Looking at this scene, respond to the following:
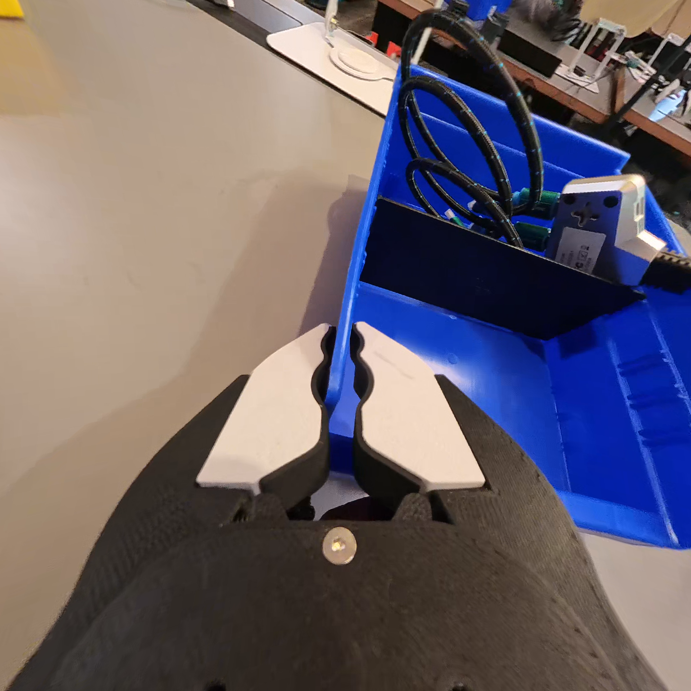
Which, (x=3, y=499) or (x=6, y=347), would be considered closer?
(x=3, y=499)

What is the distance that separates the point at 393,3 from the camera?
3.880 feet

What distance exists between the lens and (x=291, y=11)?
0.47 metres

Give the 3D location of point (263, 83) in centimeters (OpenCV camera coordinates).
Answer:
(-10.0, -32.0, 35.4)

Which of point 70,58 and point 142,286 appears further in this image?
point 70,58

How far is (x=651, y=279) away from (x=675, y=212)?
152.51 inches

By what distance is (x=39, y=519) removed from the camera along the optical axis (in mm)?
137

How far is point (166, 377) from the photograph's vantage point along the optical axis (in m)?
0.18

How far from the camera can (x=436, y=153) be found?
204 millimetres

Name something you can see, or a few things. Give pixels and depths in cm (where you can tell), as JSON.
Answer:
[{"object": "blue bin", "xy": [368, 239]}, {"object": "white flat stand", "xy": [336, 63], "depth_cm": 40.9}]

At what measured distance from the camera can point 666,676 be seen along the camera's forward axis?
17.0 centimetres

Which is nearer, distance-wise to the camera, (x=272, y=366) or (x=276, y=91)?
(x=272, y=366)

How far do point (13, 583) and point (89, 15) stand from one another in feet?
1.77

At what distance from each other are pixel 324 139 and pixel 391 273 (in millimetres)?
218

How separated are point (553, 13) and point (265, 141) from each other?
6.375 feet

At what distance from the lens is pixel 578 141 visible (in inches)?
9.35

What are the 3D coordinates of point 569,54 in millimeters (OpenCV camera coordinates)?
(1022, -1328, 1325)

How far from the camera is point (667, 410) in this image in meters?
0.17
